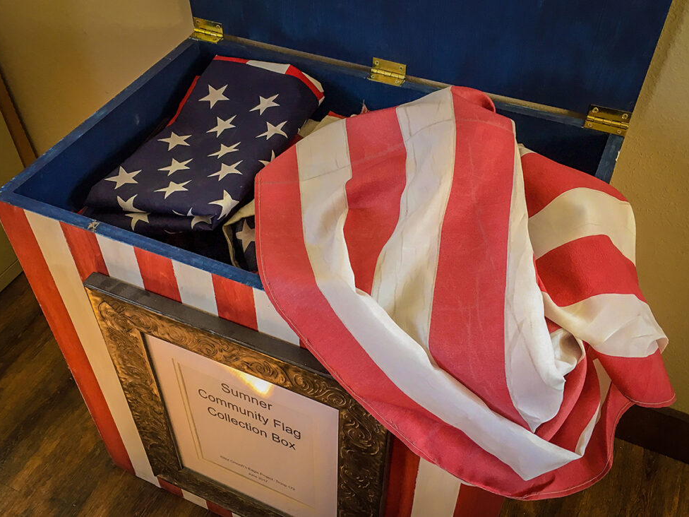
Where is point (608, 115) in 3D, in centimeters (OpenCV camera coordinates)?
(43, -23, 103)

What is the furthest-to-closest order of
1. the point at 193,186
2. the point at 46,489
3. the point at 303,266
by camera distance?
the point at 46,489, the point at 193,186, the point at 303,266

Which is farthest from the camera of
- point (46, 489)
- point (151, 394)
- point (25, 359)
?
point (25, 359)

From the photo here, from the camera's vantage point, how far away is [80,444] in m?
1.53

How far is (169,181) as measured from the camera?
0.97 m

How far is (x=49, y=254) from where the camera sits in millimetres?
997

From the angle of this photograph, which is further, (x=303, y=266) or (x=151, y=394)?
(x=151, y=394)

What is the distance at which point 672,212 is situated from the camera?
3.85 feet

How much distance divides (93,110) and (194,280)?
0.95 meters

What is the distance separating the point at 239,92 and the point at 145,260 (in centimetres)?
38

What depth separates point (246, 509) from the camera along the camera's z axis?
129 cm

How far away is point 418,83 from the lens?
3.74 ft

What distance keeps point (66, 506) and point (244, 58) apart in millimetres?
1054

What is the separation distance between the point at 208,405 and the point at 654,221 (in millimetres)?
893

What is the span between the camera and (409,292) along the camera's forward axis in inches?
29.9

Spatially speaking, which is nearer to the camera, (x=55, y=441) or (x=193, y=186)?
(x=193, y=186)

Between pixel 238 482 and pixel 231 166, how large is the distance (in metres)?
0.65

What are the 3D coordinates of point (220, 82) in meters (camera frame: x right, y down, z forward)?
(-0.22, -0.32, 1.14)

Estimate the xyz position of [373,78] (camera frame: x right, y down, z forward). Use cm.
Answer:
(5, -33, 115)

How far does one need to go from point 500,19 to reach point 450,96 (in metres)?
0.22

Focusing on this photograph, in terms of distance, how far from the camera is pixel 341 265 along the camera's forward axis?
29.5 inches

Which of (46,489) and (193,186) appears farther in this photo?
(46,489)

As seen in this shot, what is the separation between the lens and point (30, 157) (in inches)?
73.5
